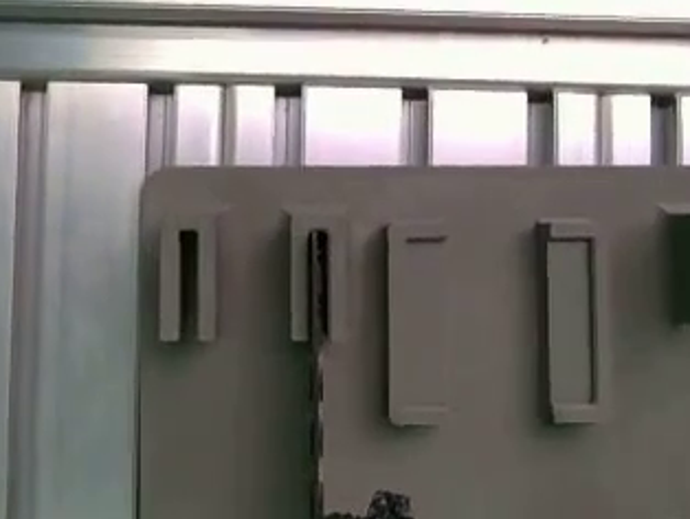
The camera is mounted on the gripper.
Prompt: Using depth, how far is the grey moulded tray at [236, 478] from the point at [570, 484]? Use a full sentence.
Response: The straight-line distance between the grey moulded tray at [236, 478] and the point at [570, 484] is 10.1 centimetres.

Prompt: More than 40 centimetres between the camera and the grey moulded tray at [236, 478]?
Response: no

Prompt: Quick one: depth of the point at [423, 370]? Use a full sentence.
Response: The camera depth at the point at [423, 370] is 25.9 centimetres.

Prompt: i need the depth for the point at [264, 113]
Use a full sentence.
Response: The camera is separated from the point at [264, 113] by 26.7 centimetres.

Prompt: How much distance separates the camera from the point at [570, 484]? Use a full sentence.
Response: The z-distance from the camera to the point at [570, 484] is 27.4 centimetres.

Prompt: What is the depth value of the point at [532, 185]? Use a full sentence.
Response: In this image, the depth of the point at [532, 185] is roughly 26.9 centimetres.

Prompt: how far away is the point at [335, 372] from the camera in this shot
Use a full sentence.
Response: From the lens, the point at [335, 372] is about 26.6 centimetres away.

